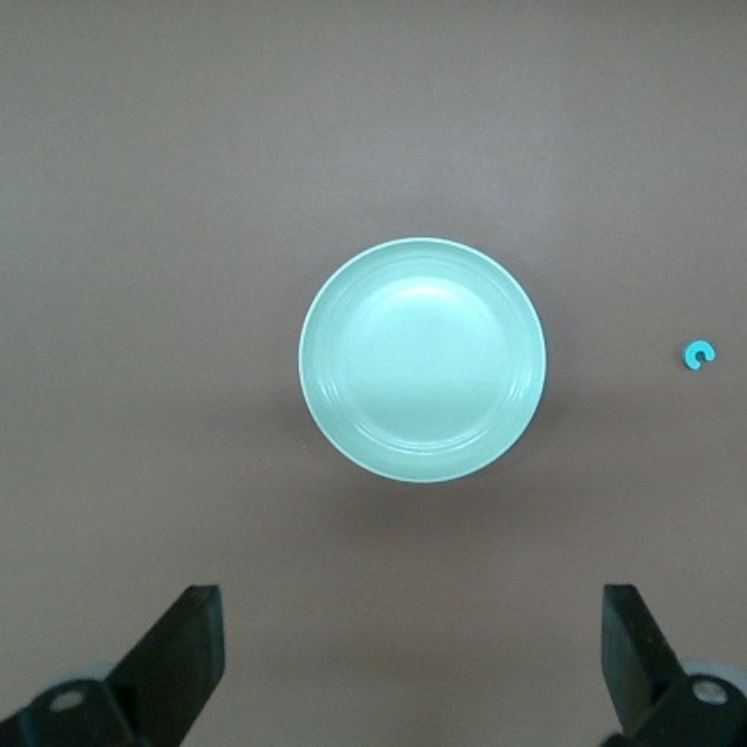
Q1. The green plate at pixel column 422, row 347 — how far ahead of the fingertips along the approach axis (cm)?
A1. roughly 37.5 cm

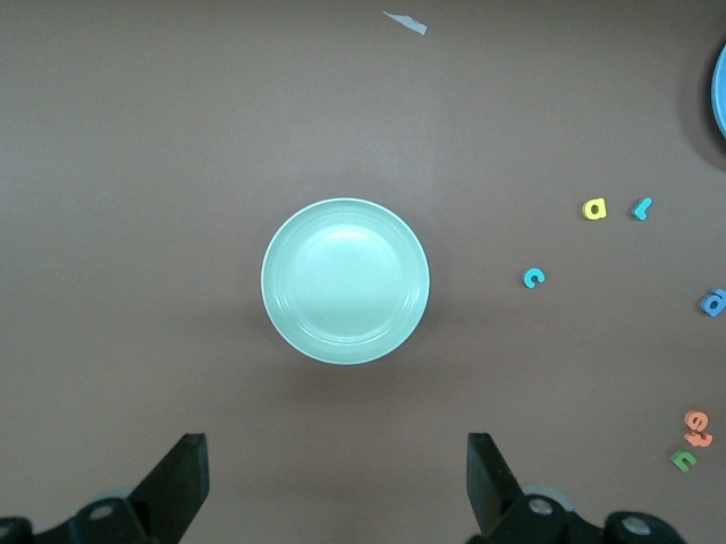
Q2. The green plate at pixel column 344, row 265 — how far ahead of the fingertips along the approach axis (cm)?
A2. roughly 37.6 cm

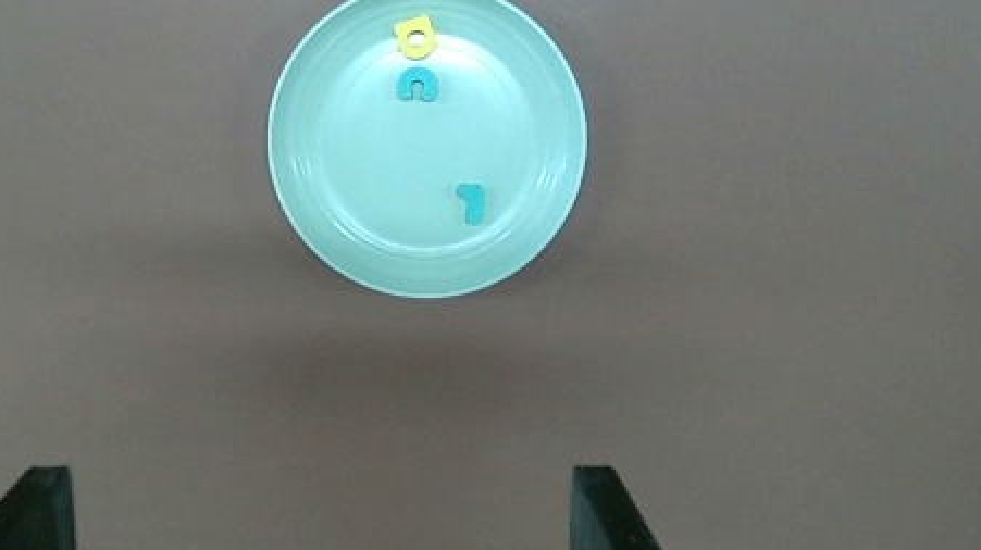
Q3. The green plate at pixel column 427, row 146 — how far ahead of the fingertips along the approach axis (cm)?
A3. roughly 38.4 cm

